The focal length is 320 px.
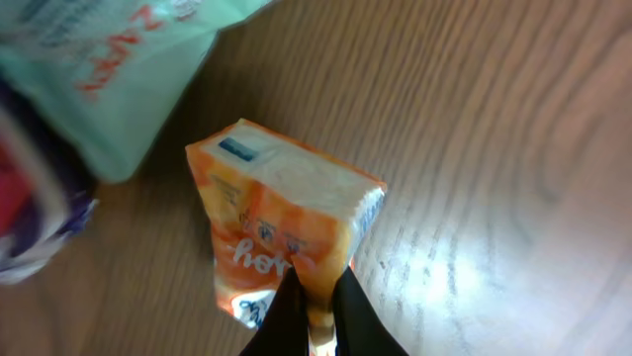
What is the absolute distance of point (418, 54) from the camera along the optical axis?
0.440 ft

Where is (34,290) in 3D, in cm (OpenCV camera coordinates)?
(-12.0, 4.8, 13.5)

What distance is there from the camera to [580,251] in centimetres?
15.7

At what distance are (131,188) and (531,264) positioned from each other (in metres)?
0.19

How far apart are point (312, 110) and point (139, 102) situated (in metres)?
0.06

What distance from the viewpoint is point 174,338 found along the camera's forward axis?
0.14 m

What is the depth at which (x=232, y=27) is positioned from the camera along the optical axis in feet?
0.41

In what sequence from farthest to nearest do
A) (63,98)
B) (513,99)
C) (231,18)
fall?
1. (513,99)
2. (231,18)
3. (63,98)

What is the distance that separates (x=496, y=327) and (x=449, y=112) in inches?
4.33

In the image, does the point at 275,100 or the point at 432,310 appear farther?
the point at 432,310

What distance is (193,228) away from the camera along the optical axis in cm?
13.7

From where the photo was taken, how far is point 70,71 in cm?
9.0

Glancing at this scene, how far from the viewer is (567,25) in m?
0.14

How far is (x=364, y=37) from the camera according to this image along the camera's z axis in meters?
0.13

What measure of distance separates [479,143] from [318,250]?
4.06 inches

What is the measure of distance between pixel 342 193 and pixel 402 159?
6.8 centimetres

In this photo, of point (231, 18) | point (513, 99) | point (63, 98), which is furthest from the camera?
point (513, 99)

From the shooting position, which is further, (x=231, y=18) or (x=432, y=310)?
(x=432, y=310)

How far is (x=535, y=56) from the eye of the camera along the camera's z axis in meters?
0.14

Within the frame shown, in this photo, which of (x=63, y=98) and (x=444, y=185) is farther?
(x=444, y=185)

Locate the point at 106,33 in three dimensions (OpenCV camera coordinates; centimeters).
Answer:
(-5.9, -4.1, 8.9)

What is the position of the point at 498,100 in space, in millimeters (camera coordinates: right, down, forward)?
(80, -34, 140)

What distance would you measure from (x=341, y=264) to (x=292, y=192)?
0.02 meters
